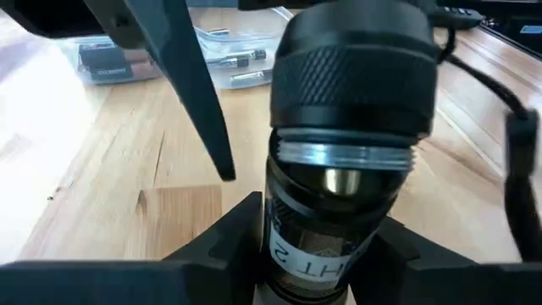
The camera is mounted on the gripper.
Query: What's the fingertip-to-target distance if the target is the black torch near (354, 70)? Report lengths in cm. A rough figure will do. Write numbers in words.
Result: seven centimetres
